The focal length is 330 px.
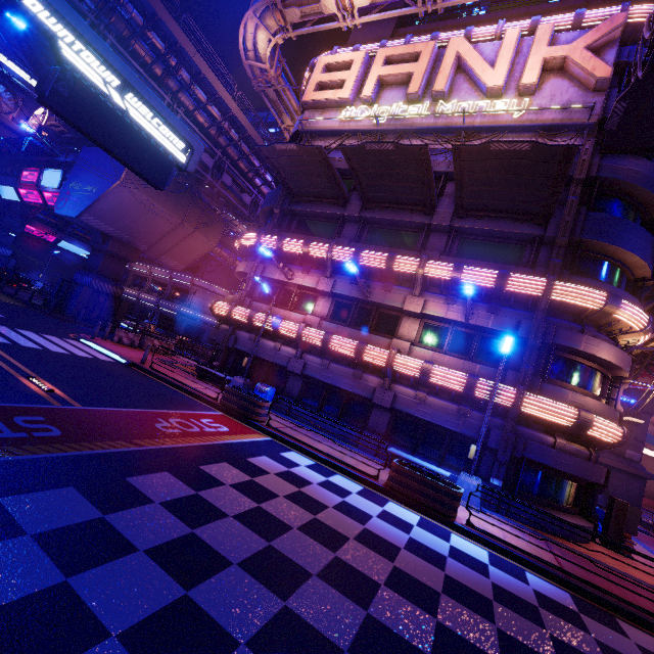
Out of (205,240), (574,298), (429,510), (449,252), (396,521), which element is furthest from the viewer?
(205,240)

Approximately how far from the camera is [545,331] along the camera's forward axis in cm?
1336

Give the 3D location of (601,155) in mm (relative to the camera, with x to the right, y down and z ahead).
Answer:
(12075, -7533, 14391)

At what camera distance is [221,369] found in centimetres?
1977

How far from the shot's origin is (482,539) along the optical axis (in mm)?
9125

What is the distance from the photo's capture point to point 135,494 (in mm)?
5605

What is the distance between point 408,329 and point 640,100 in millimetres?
11791

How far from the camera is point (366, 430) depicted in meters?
15.6

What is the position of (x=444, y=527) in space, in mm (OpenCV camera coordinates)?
(3360, 5766, 9391)

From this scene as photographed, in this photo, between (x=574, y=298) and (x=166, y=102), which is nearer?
(x=574, y=298)

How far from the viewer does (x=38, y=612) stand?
3.11 m

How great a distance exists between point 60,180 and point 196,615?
34559mm

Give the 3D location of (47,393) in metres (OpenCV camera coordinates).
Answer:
(-7.46, 1.79, 8.73)

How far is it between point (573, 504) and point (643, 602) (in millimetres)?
5580

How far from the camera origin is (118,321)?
28.9 meters

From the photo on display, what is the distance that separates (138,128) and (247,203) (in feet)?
80.3

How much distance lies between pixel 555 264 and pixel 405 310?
646 cm

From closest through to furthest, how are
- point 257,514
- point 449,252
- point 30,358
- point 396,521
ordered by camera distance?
point 257,514 < point 396,521 < point 30,358 < point 449,252

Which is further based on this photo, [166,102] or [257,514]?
[166,102]

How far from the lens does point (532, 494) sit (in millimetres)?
13008

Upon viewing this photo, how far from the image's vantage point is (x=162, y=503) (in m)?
5.62

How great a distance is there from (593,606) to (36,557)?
36.4 feet

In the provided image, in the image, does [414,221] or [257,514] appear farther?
[414,221]
